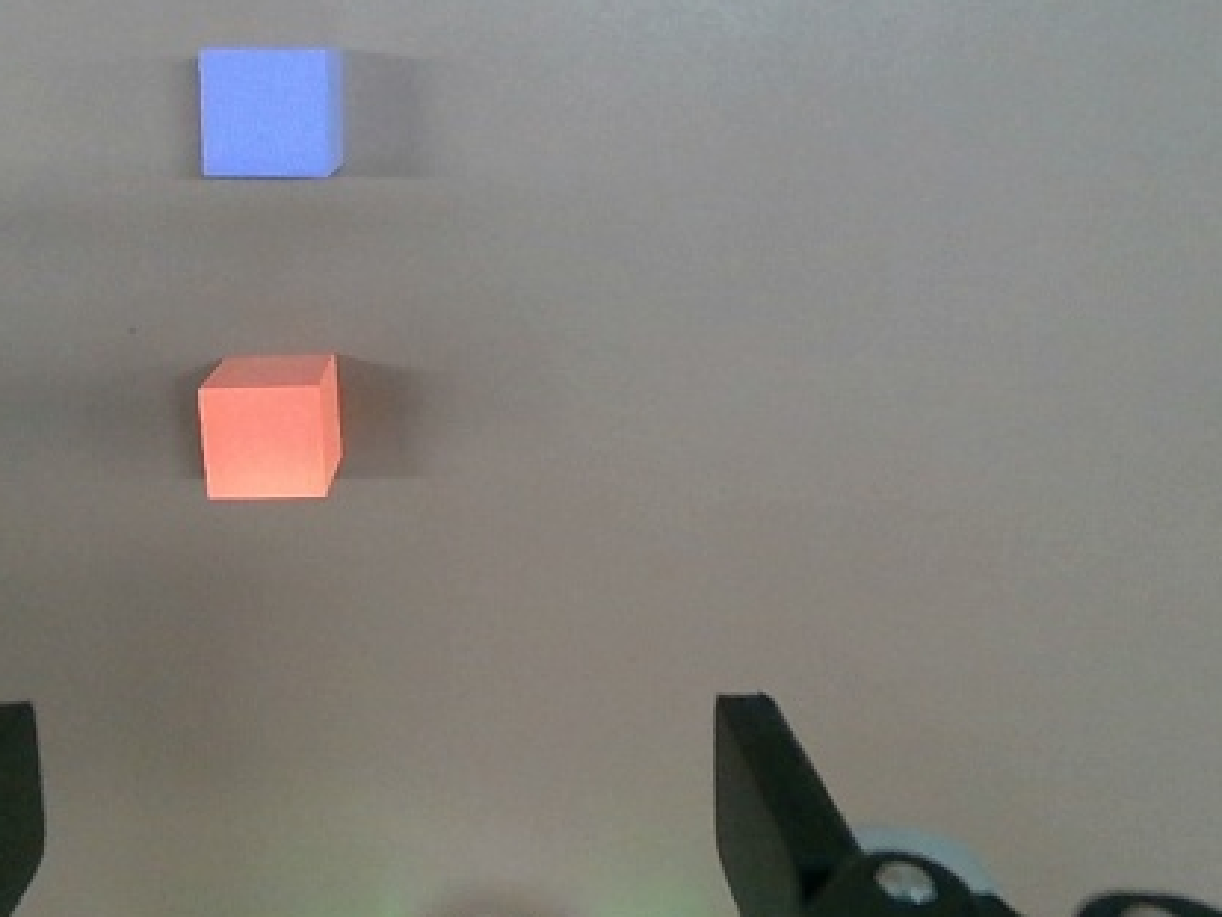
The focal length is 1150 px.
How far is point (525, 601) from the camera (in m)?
0.66
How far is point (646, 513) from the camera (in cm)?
64.4
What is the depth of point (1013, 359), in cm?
61.3
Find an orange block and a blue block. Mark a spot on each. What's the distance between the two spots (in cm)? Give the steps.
Orange block: pixel (264, 406), depth ≈ 57.8 cm
Blue block: pixel (273, 102), depth ≈ 53.8 cm
Difference across the image ≈ 14.7 cm
Depth difference = 57.8 - 53.8 = 4.0 cm
Distance = √(difference across the image² + depth difference²) = √(14.7² + 4.0²) = 15.2 cm
